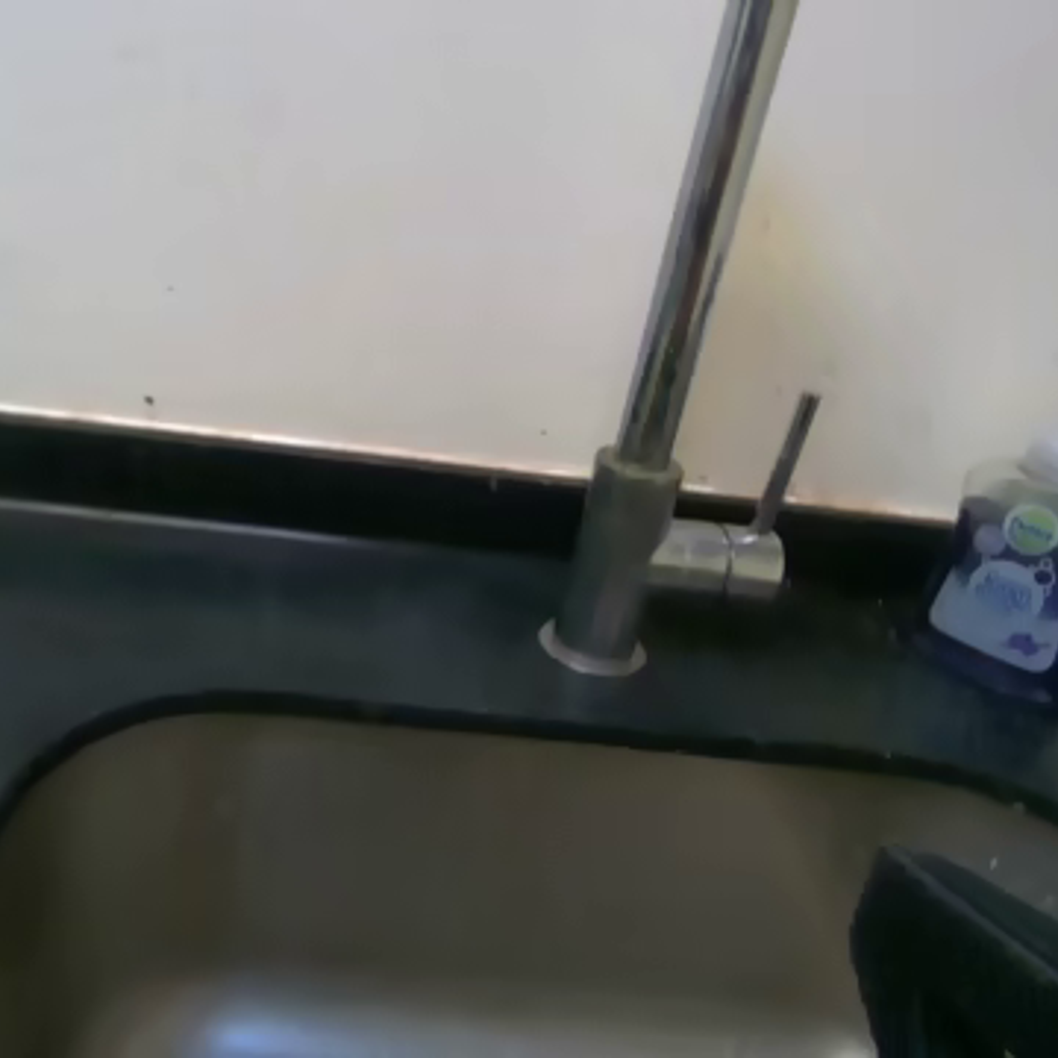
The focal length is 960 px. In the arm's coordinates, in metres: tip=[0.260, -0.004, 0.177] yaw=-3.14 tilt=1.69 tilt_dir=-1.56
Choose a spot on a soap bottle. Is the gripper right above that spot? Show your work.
Soap bottle: at (1041, 574)
Spot straight below the gripper: below the picture
Error right in the picture ≈ 0.253 m
Error up in the picture ≈ 0.280 m
Picture right, in the arm's axes = (cos(yaw), sin(yaw)) = (cos(-3.14), sin(-3.14)) = (-1.000, -0.002)
Picture up, in the arm's axes = (-sin(yaw), cos(yaw)) = (0.002, -1.000)
Move = error right · picture right + error up · picture up = 0.253 · (-1.000, -0.002) + 0.280 · (0.002, -1.000) = (-0.252, -0.281) m
Goal = tip + move = (0.260, -0.004) + (-0.252, -0.281) = (0.008, -0.285) m
Length of the move = √((-0.252)² + (-0.281)²) = 0.377 m
Lined up (within 0.02 m)? 0.377 ≥ 0.02, so no
